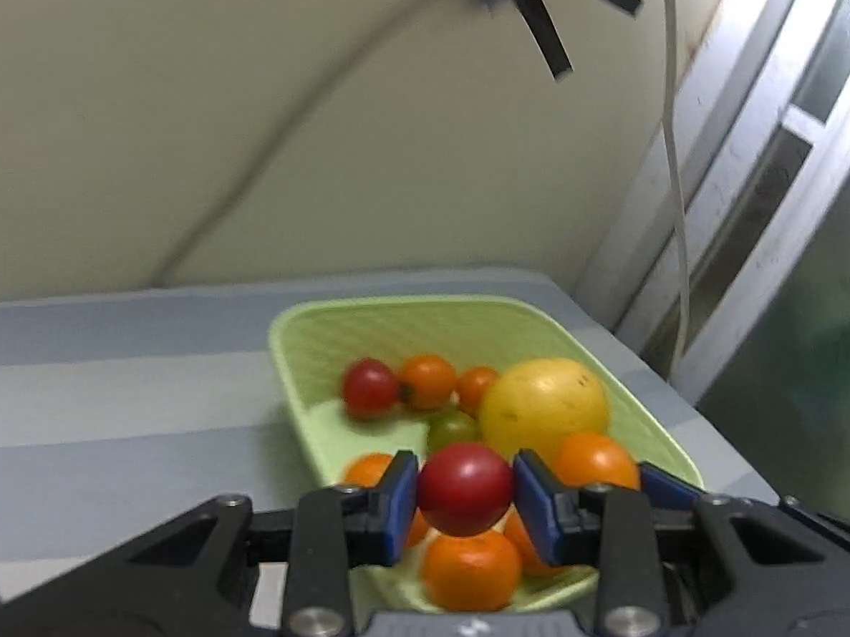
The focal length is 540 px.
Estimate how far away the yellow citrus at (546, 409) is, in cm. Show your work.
True size ≈ 6.5 cm
Edges: (475, 417), (610, 403)
Apparent size = √((610 − 475)² + (417 − 403)²) = 136 px
Depth = focal length × true size ÷ apparent size = 540 × 6.5 ÷ 136 = 25.8 cm
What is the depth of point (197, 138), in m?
0.271
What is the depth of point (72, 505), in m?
0.170
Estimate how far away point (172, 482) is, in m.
0.203
